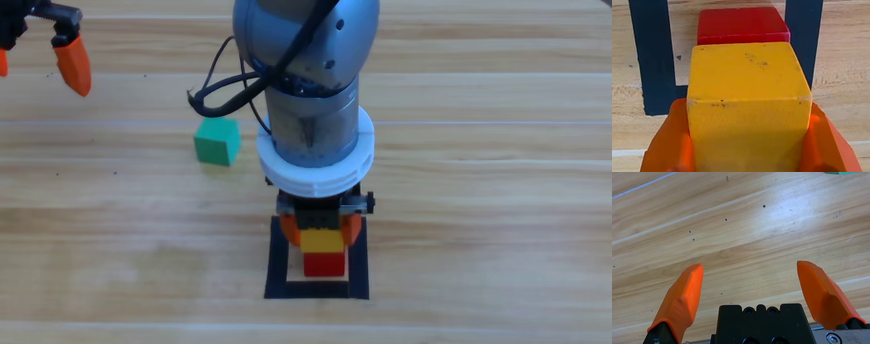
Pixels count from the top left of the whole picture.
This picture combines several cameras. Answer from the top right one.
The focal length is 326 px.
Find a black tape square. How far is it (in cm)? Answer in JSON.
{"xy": [653, 18], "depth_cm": 17.2}
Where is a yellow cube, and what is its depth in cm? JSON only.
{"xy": [749, 103], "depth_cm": 11.0}
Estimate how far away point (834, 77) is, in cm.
19.5
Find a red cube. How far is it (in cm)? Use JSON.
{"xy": [742, 27], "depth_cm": 14.7}
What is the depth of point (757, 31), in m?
0.141
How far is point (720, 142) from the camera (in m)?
0.119
